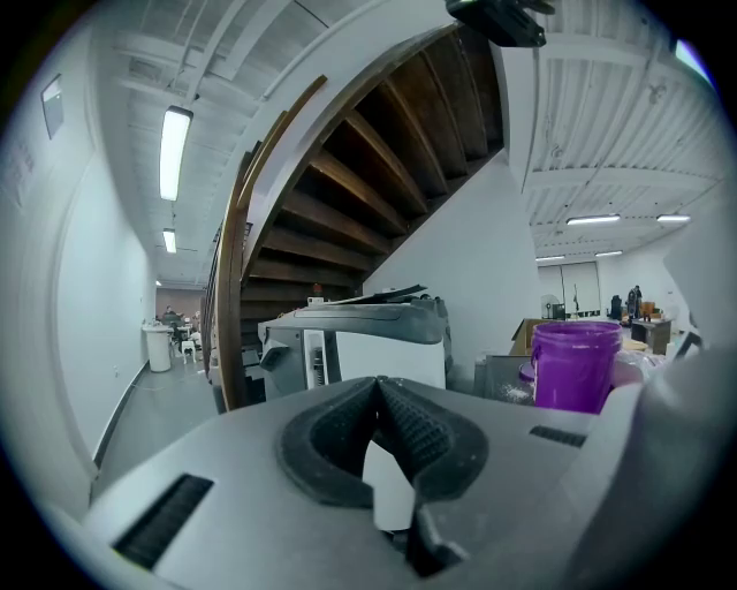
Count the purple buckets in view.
There is one purple bucket.
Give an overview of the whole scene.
The view is of a large indoor space with white walls, a white ceiling and long bright lights, seen through a round fisheye lens. Wooden stairs rise in the middle, with a corridor to the left and an open work area to the right. A grey gripper body with a black textured piece fills the foreground.
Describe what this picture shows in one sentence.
A fisheye view from a gripper camera shows a white-walled indoor workspace with a dark wooden staircase, a bright bucket and grey equipment.
At what distance from the camera does the spot at x=288, y=251 appear? Report lengths in inches. Answer in a sentence.
The spot at x=288, y=251 is at a depth of 42.3 inches.
How far is the spot at x=352, y=250 from me, looking through this camera? Report lengths in inches. Answer in a sentence.
The range from the camera to the spot at x=352, y=250 is 62.2 inches.
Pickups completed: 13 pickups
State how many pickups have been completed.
13 pickups have been completed.
50 inches: is the wooden staircase at x=369, y=149 farther than that from the camera? Answer yes or no.
No.
